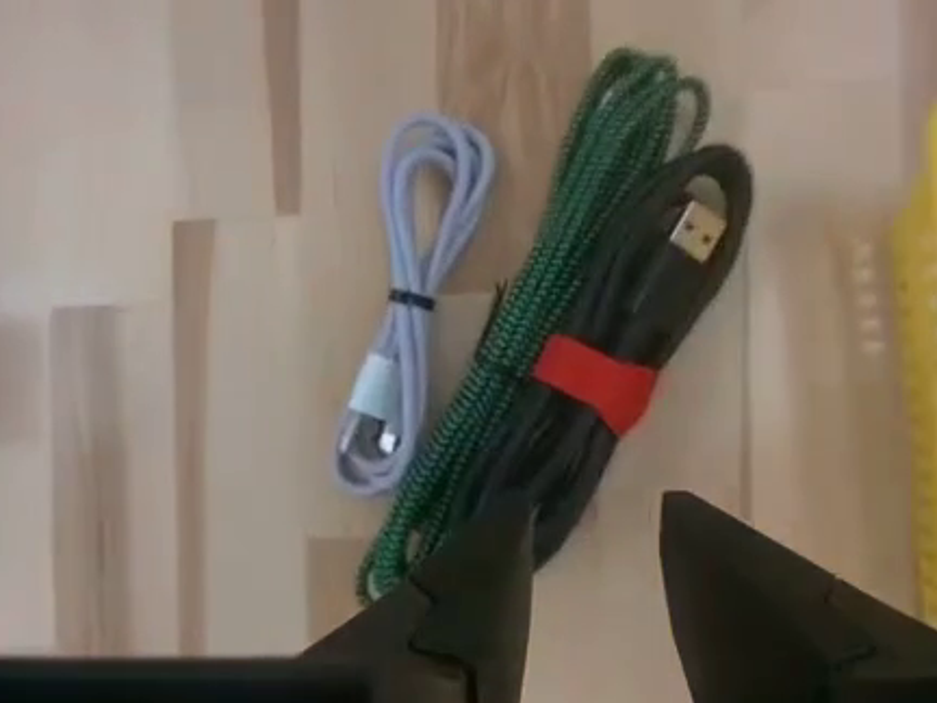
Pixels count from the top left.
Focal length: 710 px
Q1. What advance is still needed to bring the fingertips level with the red strap?
A1. 8.0 cm

